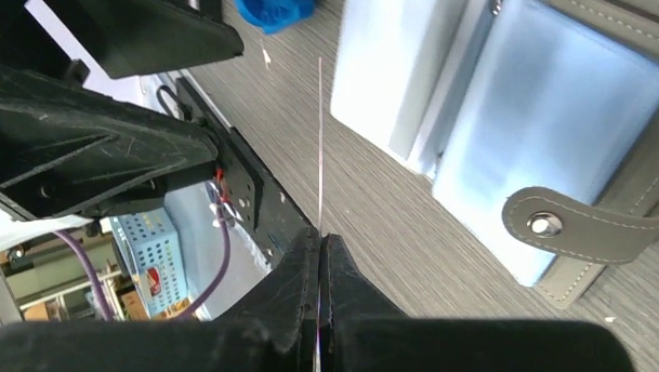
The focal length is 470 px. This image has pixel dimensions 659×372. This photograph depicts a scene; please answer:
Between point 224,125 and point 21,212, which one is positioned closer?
point 21,212

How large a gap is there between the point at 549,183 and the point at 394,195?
107 mm

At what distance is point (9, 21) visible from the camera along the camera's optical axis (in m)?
0.19

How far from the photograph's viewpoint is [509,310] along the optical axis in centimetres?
21.5

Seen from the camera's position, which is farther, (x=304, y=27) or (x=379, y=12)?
(x=304, y=27)

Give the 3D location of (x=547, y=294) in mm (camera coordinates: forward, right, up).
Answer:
(185, 87, -43)

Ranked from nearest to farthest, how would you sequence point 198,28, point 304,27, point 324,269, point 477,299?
point 324,269 → point 198,28 → point 477,299 → point 304,27

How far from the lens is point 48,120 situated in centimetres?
16.9

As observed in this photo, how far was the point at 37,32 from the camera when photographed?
0.20 metres

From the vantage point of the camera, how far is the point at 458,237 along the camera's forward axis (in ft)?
0.75

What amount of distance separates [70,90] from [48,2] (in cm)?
6.3

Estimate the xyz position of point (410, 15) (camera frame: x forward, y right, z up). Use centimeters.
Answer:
(19.0, 3.3, 6.9)

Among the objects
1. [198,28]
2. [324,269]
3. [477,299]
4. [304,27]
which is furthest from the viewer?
[304,27]

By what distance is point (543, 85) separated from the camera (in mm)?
155

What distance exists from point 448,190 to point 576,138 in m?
0.07

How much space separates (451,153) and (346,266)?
0.355 ft

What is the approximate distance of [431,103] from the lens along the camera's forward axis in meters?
0.20

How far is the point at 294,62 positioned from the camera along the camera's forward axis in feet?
1.02

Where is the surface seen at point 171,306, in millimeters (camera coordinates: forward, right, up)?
(926, -313, -239)

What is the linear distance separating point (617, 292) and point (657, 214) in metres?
0.04

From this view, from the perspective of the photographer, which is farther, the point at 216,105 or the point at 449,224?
the point at 216,105

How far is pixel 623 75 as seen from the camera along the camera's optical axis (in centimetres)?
13.2

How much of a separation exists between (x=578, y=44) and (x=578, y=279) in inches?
3.29
